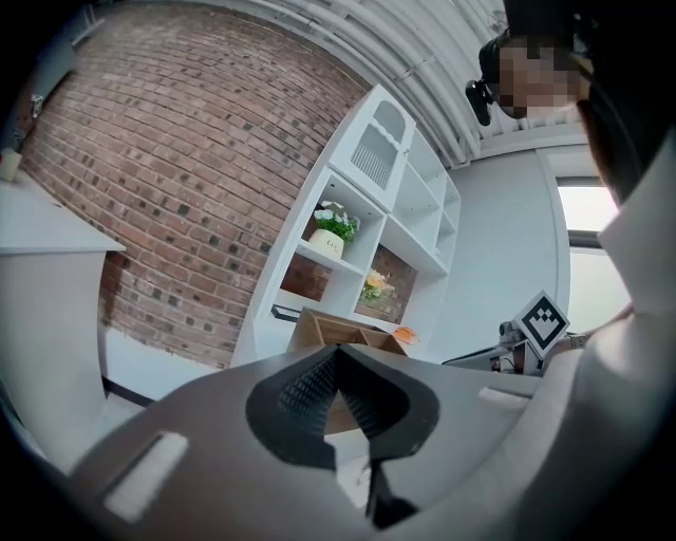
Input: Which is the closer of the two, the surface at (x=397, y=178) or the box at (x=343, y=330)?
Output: The box at (x=343, y=330).
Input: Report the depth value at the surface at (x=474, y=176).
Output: 1249 millimeters.
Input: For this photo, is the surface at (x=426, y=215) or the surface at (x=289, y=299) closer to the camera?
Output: The surface at (x=289, y=299).
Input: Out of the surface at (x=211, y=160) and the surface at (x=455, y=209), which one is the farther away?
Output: The surface at (x=455, y=209).
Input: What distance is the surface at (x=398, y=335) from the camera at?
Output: 948 millimeters.
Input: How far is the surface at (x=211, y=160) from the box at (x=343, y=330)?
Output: 813 millimeters.
